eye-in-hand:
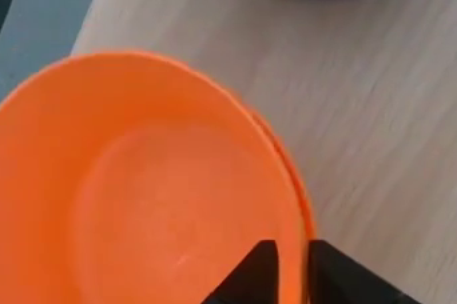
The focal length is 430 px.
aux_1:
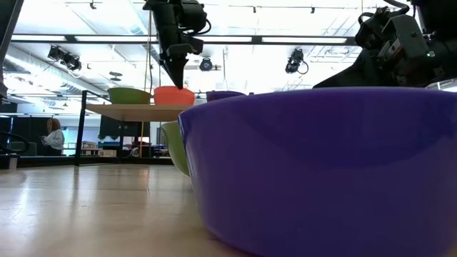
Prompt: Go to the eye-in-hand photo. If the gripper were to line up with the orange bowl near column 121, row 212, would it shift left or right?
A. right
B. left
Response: B.

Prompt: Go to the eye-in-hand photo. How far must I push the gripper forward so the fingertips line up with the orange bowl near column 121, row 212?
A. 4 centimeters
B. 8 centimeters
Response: A.

